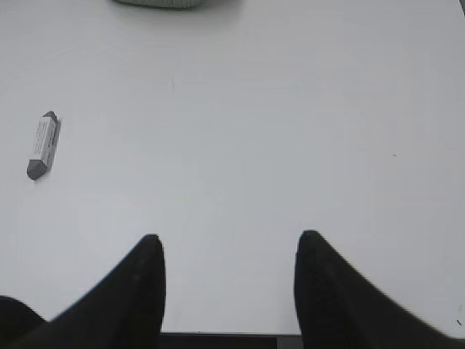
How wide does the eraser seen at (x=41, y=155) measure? The eraser seen at (x=41, y=155): about 1.7 cm.
